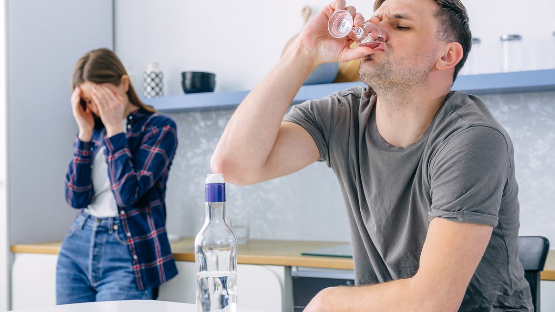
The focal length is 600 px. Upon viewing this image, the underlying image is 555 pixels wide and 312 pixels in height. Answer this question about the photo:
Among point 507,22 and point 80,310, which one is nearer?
point 80,310

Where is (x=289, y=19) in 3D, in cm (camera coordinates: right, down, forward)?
(6, -71, 307)

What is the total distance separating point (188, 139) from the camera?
3332 mm

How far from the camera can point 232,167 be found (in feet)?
4.72

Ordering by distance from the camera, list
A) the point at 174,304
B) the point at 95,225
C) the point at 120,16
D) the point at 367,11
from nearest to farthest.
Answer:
1. the point at 174,304
2. the point at 95,225
3. the point at 367,11
4. the point at 120,16

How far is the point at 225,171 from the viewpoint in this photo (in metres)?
1.44

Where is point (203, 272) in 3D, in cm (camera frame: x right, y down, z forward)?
(-14, 22, 113)

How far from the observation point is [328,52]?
1.44 metres

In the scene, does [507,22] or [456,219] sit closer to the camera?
[456,219]

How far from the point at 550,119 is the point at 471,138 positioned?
154 cm

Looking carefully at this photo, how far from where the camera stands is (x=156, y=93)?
3.23m

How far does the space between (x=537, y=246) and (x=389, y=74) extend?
0.66 m

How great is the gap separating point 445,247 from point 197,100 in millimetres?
2028

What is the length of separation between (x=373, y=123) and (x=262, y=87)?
0.29 metres

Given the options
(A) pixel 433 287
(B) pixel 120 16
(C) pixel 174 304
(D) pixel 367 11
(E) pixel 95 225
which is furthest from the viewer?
(B) pixel 120 16

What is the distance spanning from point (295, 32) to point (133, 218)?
1296 millimetres

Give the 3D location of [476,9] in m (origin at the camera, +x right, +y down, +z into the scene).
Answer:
(0.90, -0.66, 2.69)

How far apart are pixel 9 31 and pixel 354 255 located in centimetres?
234

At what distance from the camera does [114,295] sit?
2283 millimetres

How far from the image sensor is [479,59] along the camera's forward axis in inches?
104

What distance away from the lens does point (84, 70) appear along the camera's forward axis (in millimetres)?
2428

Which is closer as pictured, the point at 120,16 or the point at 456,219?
the point at 456,219

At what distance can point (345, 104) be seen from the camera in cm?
156
